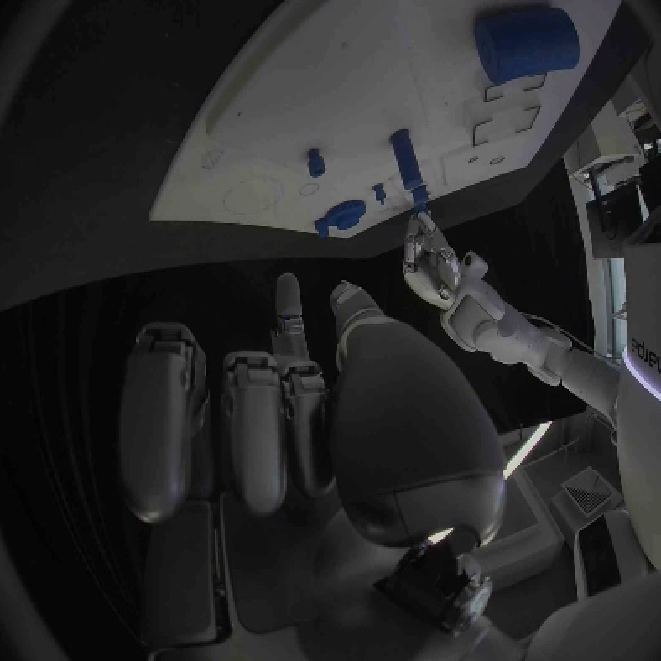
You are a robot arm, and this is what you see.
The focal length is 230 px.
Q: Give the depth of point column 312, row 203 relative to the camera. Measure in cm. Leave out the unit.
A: 27.0
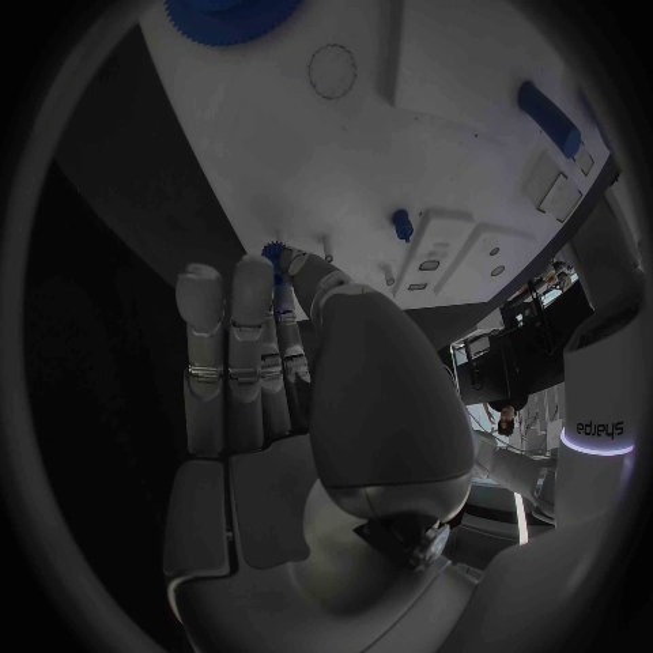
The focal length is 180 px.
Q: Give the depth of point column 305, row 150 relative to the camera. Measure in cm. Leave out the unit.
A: 8.9
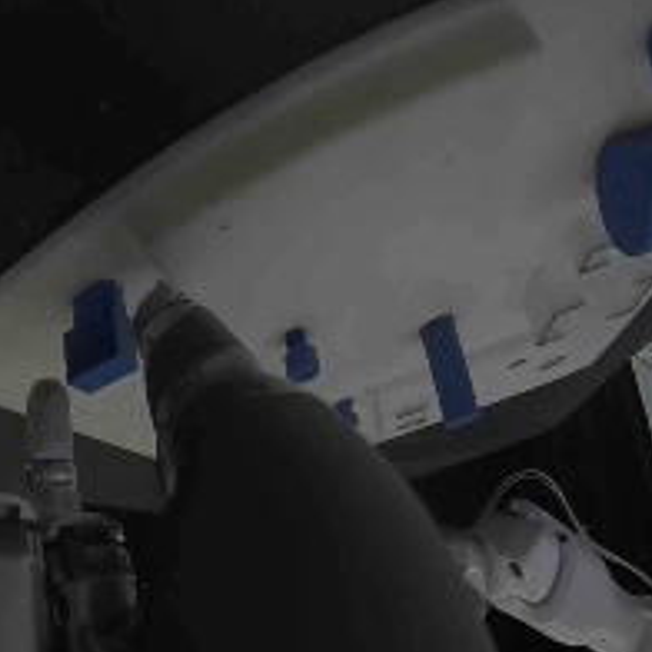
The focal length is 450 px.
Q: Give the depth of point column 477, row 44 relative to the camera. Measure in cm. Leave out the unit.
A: 11.0
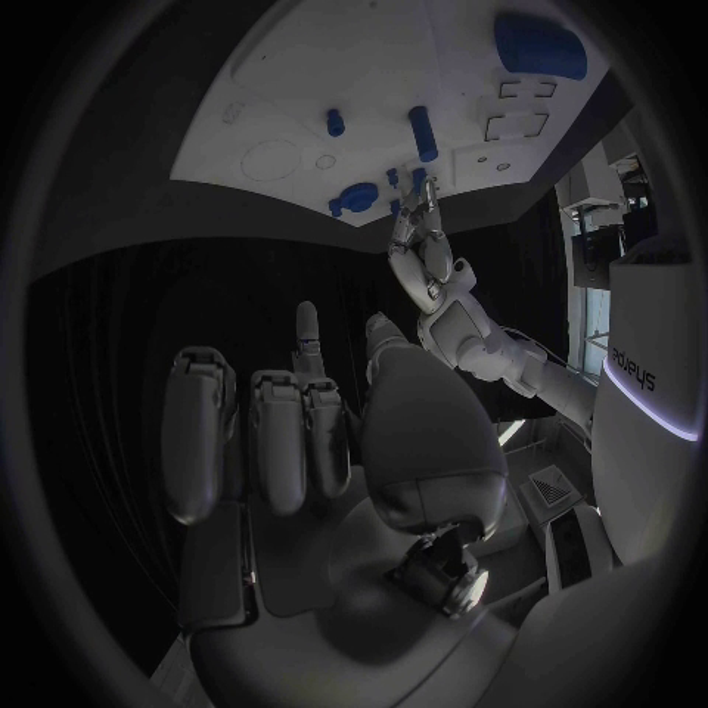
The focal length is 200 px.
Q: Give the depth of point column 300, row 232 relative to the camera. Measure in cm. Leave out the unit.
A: 38.8
